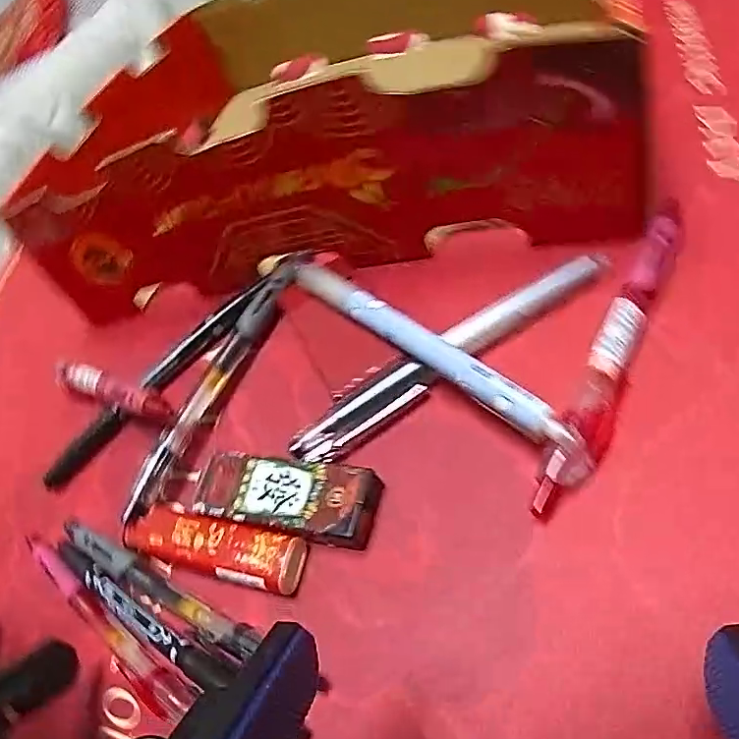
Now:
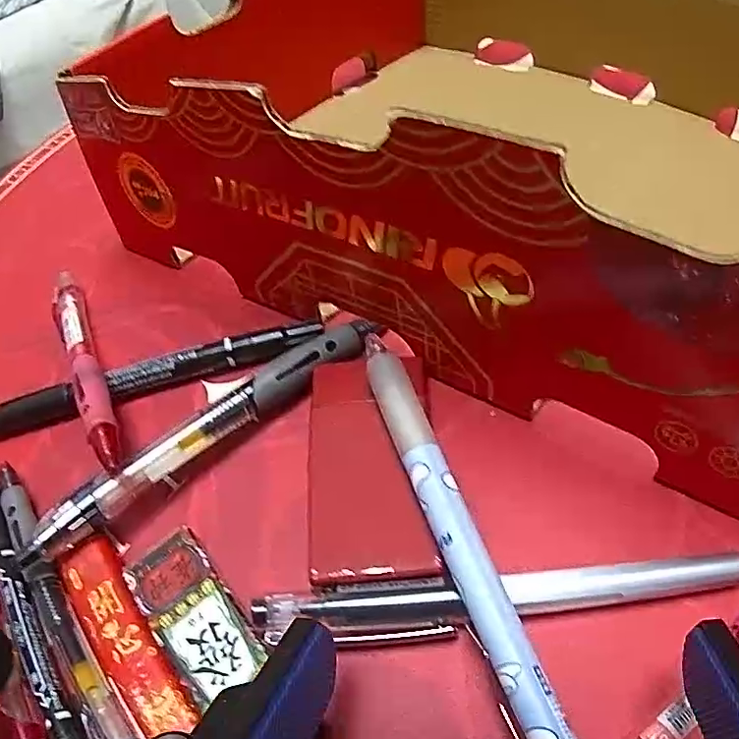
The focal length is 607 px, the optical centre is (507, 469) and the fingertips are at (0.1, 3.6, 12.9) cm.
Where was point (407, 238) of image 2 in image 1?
[299, 174]
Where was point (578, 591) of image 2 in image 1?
[495, 319]
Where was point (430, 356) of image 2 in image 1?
[349, 250]
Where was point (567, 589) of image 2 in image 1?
[488, 322]
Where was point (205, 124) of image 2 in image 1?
[134, 180]
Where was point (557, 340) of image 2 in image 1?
[420, 184]
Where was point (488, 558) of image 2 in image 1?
[426, 330]
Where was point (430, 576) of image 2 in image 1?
[401, 360]
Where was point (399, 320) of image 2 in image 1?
[317, 237]
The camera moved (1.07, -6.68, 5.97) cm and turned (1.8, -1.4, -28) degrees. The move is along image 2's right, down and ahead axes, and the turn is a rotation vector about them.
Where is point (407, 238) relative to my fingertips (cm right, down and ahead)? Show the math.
Match in image 1: (299, 174)
Lens distortion: too large to triangulate
Depth by eye: about 13.5 cm
Right of the camera: about -2.4 cm
Down from the camera: about -5.5 cm
From the fingertips = (right, down, depth) - fingertips = (-2.4, -5.5, 13.5) - (0.1, 3.6, 12.9) = (-2.5, -9.1, 0.6) cm
Would closing now pinch that exact spot? no
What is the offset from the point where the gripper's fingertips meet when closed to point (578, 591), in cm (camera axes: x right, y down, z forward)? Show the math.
Match in image 1: (495, 319)
Lens distortion: small
With the camera's turn undone = (495, 319) rotated by (-1.8, 1.4, 28) degrees = (576, 354)
Parallax in y = 354 - 591 = -237 px
Pixels from centre = 354 - 469 = -115 px
Depth = (focal length * move down - pixels from centre * move ahead) / parallax = (607 * (-6.68) - (-115) * 5.97) / (-237) = (-4054.76 - (-686.55)) / (-237) = -3368.21 / (-237) = 14.2 cm
Right of the camera = (x - centre x) * depth / focal length = (578 - 507) * 14.2 / 607 = 1.7 cm
Down from the camera = (y - centre y) * depth / focal length = (591 - 469) * 14.2 / 607 = 2.9 cm
From the fingertips = (right, down, depth) - fingertips = (1.7, 2.9, 14.2) - (0.1, 3.6, 12.9) = (1.6, -0.7, 1.3) cm
Would closing now pinch that exact spot? maybe
